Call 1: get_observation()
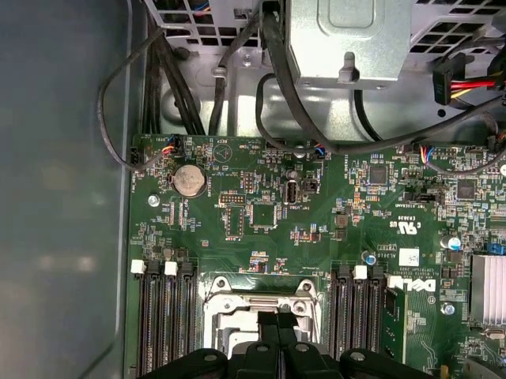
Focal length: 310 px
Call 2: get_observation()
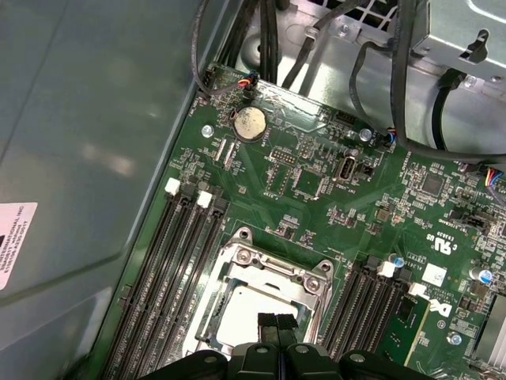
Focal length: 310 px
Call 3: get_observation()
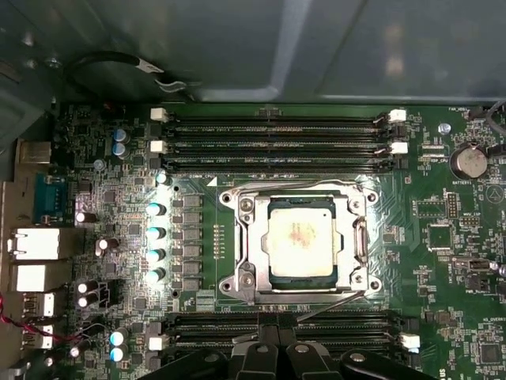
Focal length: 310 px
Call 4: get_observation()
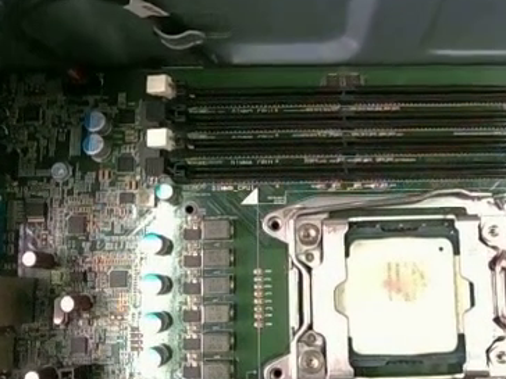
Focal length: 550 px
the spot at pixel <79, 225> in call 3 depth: 19.6 centimeters
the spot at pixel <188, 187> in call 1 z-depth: 20.0 centimeters
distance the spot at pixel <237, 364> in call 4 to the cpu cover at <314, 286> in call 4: 4.1 centimeters
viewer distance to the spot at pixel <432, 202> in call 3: 20.5 centimeters
